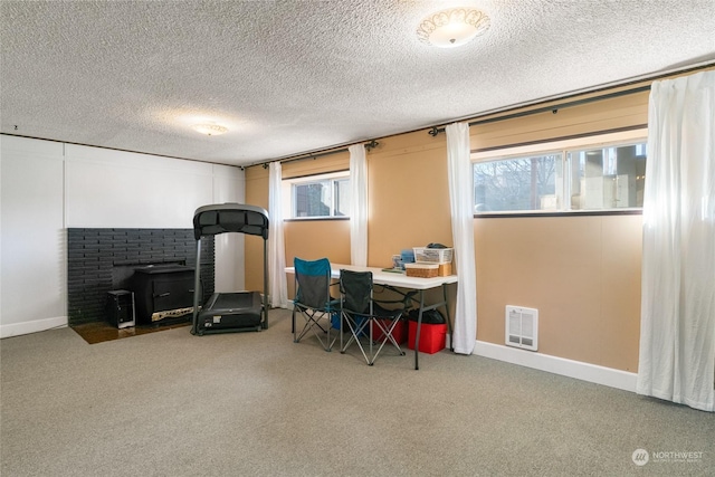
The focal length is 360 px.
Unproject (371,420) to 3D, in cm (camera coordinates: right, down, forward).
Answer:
(9, 123, 247)

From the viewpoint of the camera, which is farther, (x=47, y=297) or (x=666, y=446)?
(x=47, y=297)

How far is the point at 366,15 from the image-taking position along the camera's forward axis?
202 cm

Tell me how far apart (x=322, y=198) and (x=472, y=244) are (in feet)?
9.02

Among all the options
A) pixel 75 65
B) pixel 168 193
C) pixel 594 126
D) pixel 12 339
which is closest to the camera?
pixel 75 65

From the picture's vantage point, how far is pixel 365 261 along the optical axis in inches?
187

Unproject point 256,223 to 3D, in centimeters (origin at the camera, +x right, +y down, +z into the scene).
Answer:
(-133, -19, 478)

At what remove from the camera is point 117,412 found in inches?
102

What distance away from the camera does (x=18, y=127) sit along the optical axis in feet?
13.6

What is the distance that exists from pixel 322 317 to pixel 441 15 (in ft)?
13.7

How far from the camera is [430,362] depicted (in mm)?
3557

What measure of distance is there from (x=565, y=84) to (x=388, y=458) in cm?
307

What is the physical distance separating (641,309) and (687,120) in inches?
55.5

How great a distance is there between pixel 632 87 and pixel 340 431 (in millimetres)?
3408

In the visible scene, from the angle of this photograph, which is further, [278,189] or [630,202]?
[278,189]

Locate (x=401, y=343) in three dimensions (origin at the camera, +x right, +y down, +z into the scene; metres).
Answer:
(0.50, 1.19, 4.12)

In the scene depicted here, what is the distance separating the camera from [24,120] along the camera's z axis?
3857 millimetres

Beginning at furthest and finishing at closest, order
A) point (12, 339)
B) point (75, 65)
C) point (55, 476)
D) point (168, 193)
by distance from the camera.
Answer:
point (168, 193) → point (12, 339) → point (75, 65) → point (55, 476)

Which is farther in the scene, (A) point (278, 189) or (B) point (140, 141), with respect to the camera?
(A) point (278, 189)

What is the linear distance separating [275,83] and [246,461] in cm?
268

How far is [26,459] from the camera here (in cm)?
205

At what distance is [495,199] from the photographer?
3.78m

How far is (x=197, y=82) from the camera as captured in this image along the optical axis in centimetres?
291
